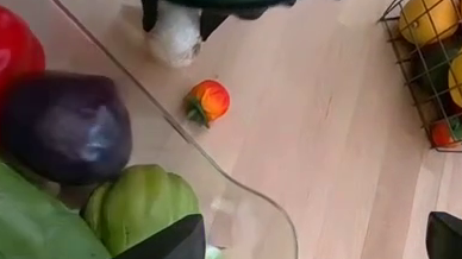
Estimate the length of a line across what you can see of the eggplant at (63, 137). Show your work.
Real size ≈ 5.8 cm
Edges: (60, 184), (68, 73)
Size in the image = √((68 − 60)² + (184 − 73)²) = 111 px
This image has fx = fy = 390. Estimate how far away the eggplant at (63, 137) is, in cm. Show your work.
Depth = focal length × real size / size in the image = 390 × 5.8 / 111 = 20.4 cm
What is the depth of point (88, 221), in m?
0.226
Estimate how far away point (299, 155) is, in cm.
34.9
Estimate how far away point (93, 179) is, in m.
0.205
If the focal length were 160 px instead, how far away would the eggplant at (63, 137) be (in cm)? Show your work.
Depth = focal length × real size / size in the image = 160 × 5.8 / 111 = 8.4 cm
